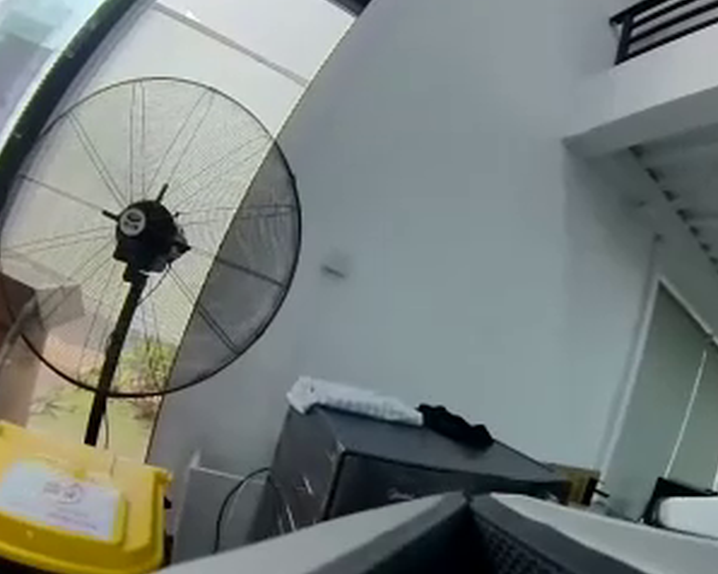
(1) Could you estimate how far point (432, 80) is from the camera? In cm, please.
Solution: 142.0 centimetres.
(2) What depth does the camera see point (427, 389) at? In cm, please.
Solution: 141.1 centimetres.
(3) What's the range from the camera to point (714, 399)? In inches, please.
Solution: 106.7 inches.
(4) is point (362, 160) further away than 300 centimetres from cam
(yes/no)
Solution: No.
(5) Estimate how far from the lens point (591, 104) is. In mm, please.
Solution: 1533 millimetres.
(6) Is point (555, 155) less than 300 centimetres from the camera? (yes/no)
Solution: Yes.
